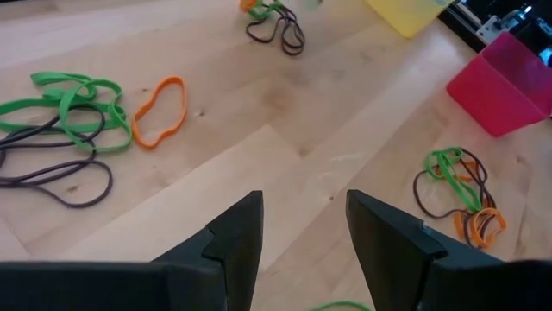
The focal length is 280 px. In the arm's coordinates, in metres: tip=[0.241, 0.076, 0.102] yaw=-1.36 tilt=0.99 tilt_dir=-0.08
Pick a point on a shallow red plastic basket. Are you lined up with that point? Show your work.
Shallow red plastic basket: at (501, 87)
Going straight down, the gripper lands at: (230, 265)
Offset right in the picture ≈ 0.341 m
Offset up in the picture ≈ 0.249 m
Picture right, in the arm's axes = (cos(yaw), sin(yaw)) = (cos(-1.36), sin(-1.36)) = (0.209, -0.978)
Picture up, in the arm's axes = (-sin(yaw), cos(yaw)) = (0.978, 0.209)
Move = offset right * picture right + offset up * picture up = 0.341 * (0.209, -0.978) + 0.249 * (0.978, 0.209) = (0.315, -0.281) m
Goal = tip + move = (0.241, 0.076) + (0.315, -0.281) = (0.556, -0.205) m
Distance to move = sqrt(0.315^2 + (-0.281)^2) = 0.422 m
Lined up (within 0.02 m)? 0.422 >= 0.02, so no
